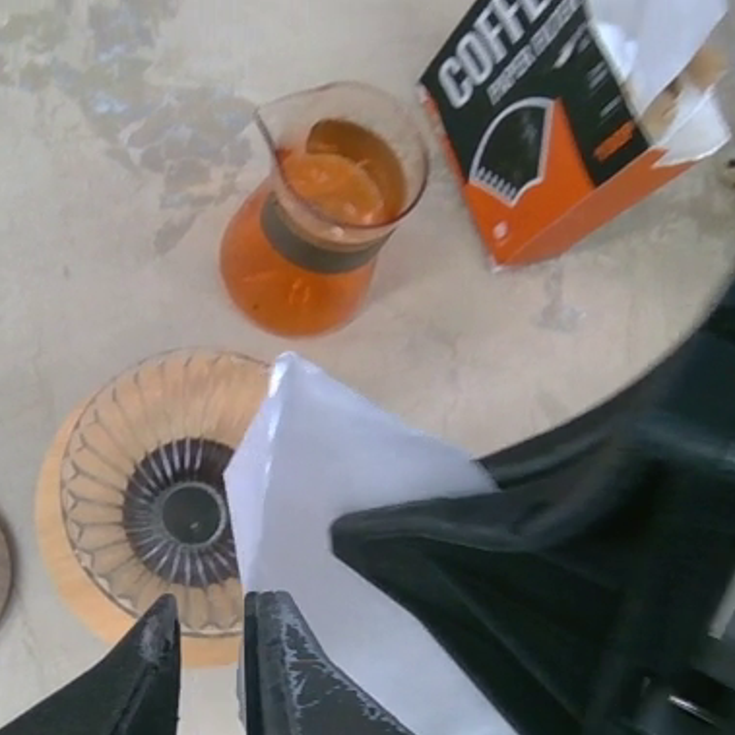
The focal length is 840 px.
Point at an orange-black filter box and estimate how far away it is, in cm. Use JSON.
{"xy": [571, 76], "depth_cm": 42.3}
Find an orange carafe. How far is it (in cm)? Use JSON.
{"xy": [313, 222], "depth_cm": 37.4}
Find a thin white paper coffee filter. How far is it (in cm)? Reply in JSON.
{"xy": [330, 460], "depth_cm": 18.1}
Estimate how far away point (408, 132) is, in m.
0.39
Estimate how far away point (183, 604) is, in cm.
30.9
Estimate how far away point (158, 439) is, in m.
0.32
